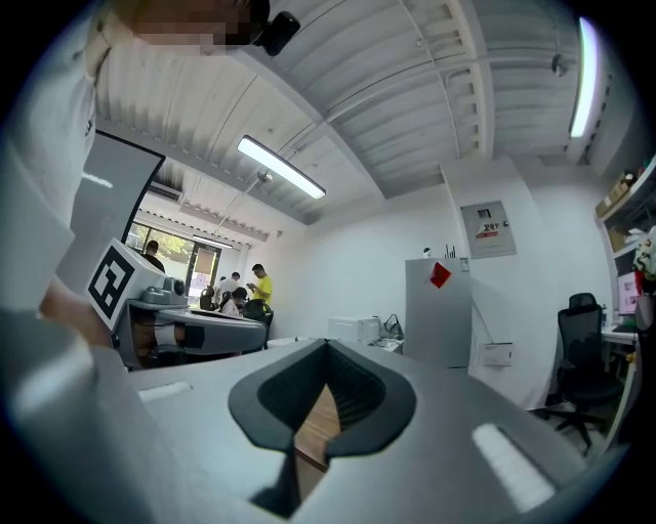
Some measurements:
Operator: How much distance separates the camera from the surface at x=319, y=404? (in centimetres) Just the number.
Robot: 47.9
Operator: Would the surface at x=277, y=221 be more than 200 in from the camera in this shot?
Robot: No.
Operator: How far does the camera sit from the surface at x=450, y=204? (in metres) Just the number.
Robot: 1.589
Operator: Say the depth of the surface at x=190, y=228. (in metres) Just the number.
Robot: 3.737
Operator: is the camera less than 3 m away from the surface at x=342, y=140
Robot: Yes.
